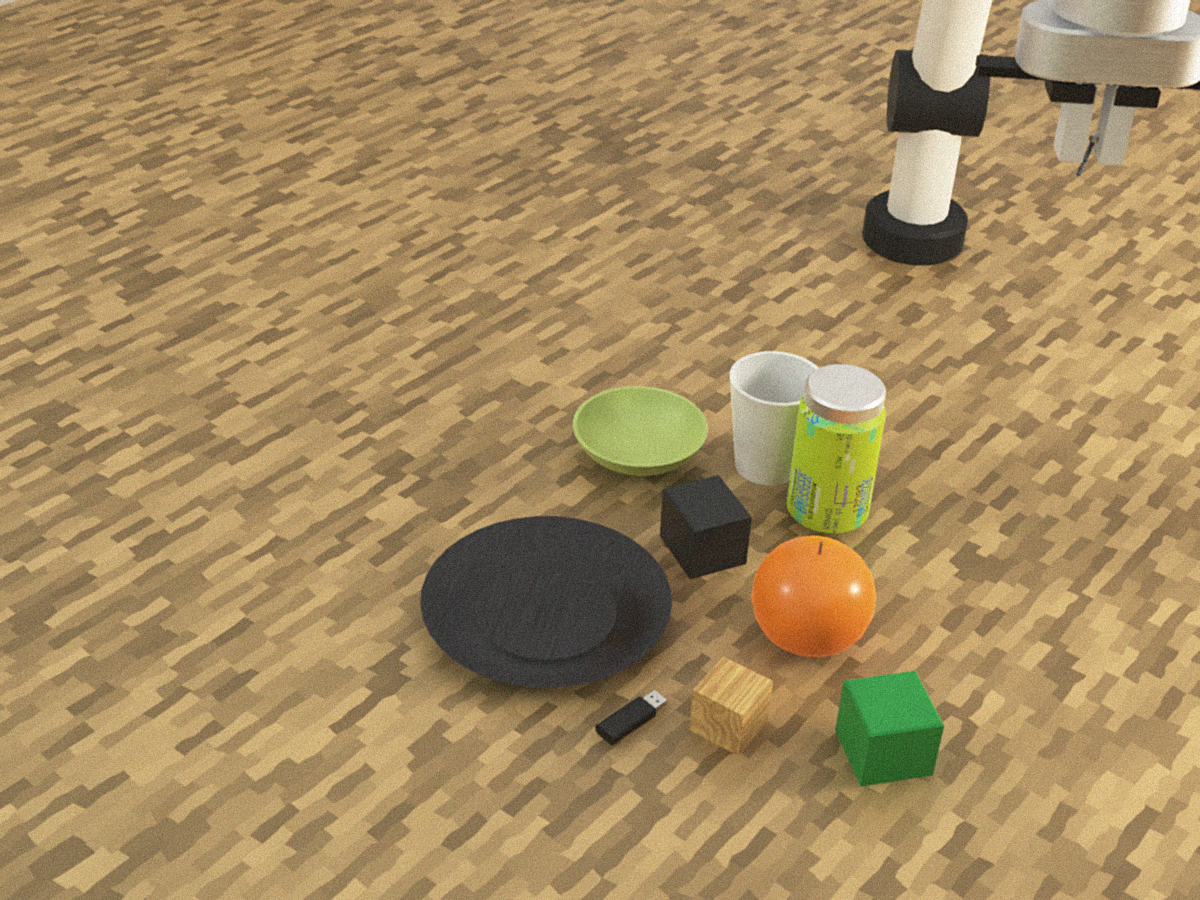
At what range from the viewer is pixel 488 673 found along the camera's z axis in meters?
1.020

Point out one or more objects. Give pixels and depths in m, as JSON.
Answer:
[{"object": "block", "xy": [705, 526], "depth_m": 1.097}]

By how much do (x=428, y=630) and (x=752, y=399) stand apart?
0.973 feet

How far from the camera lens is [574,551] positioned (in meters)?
1.130

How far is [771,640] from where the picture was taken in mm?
1053

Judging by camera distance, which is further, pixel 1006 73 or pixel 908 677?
pixel 908 677

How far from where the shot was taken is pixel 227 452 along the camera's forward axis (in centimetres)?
122.5

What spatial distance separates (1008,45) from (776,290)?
2.207ft

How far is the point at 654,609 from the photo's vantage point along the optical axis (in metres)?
1.076

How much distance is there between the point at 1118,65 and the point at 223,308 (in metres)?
0.839

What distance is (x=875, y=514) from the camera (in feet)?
3.892

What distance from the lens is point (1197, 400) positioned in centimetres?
131.9

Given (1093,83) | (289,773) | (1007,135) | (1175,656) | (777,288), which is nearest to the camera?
(1093,83)

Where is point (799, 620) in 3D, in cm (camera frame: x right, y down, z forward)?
(13.0, 11.1, 101.9)

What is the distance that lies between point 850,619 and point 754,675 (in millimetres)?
77

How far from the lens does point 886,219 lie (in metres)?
1.481

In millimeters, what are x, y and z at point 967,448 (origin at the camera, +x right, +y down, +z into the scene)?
(294, -1, 1256)
